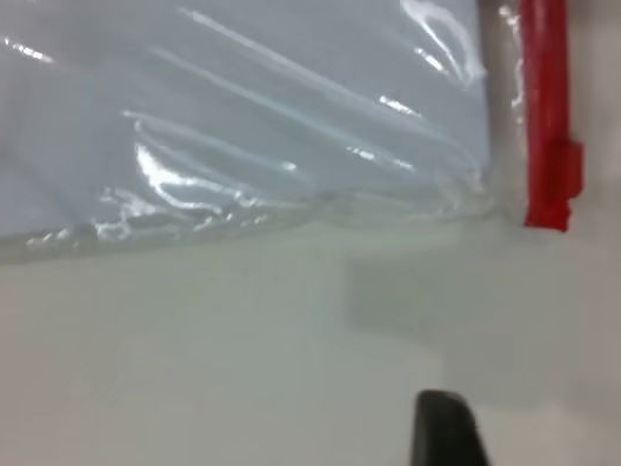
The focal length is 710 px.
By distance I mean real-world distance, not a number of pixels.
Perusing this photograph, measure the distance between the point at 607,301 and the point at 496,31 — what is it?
0.238 feet

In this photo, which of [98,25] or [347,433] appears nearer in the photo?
[98,25]

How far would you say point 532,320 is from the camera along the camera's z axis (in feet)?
0.618

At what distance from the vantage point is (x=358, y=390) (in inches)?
8.07

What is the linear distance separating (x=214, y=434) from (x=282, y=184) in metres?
0.084

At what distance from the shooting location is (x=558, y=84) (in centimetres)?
16.6

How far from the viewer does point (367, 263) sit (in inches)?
7.57

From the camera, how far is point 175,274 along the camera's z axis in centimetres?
20.5

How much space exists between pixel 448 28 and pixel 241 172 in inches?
2.47

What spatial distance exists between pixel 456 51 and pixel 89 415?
15.6 cm

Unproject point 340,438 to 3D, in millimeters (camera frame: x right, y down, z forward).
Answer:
(9, 61, 211)

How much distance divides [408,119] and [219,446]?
11.6cm

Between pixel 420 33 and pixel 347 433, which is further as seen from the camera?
pixel 347 433

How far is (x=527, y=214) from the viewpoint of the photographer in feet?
0.569

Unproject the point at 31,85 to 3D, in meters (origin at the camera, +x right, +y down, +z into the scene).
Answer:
(-0.076, -0.040, 0.194)

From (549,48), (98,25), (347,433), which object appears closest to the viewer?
(549,48)

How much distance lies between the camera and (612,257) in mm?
179

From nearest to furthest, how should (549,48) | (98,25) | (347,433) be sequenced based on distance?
(549,48), (98,25), (347,433)

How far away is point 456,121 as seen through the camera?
0.577ft

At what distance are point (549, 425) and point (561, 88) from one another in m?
0.090

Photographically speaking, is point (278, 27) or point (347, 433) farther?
point (347, 433)

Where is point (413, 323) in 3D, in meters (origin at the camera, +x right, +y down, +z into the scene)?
(0.028, 0.024, 0.195)

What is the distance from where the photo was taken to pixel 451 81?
0.568 feet
